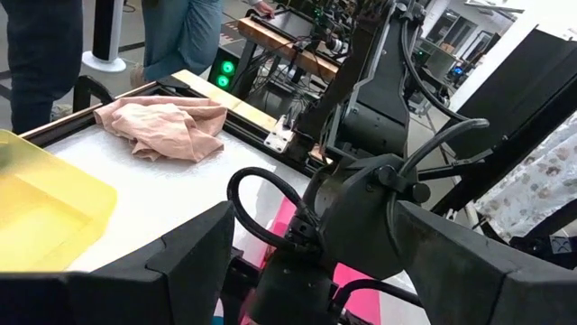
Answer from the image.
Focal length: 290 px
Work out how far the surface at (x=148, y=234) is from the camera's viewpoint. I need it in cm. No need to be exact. 42
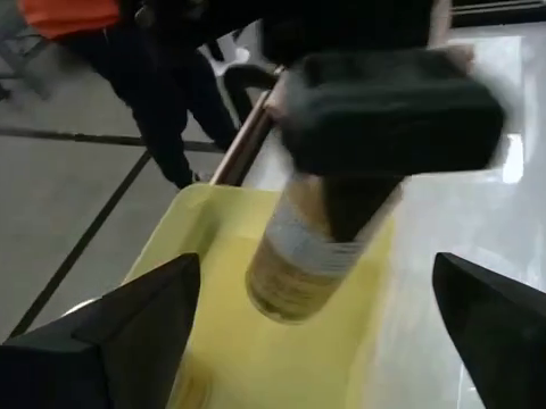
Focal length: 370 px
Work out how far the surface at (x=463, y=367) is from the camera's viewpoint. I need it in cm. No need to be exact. 24
